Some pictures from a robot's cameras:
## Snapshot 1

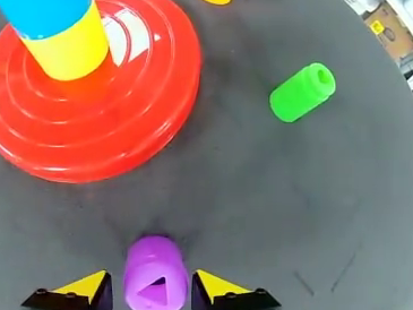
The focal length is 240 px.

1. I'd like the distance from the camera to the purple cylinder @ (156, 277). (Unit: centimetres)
9.3
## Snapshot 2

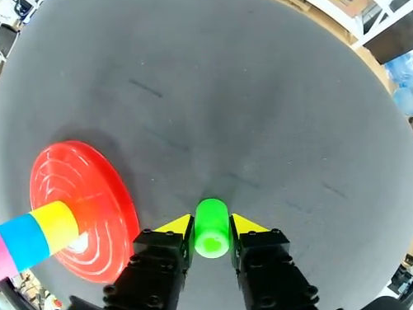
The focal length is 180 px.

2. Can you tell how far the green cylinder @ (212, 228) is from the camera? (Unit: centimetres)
9.0
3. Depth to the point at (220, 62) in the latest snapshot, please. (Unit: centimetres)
14.6
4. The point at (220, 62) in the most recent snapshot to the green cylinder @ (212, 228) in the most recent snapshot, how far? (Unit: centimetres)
13.8
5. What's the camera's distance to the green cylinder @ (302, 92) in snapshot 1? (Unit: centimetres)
14.6
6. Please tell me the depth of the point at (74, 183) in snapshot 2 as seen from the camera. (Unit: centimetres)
13.0
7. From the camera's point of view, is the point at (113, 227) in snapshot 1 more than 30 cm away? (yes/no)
No.
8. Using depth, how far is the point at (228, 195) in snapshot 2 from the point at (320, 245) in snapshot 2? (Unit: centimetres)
12.8
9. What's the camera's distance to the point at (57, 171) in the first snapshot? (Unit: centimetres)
11.9
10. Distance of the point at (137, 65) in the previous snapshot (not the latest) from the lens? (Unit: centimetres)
13.9
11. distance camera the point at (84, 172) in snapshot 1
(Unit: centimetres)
12.4
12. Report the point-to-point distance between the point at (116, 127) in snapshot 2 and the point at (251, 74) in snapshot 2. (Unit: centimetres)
13.6
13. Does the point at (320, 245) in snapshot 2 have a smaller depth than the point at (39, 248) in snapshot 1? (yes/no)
No.
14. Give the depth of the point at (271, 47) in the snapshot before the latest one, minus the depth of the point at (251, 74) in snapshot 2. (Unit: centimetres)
5.0
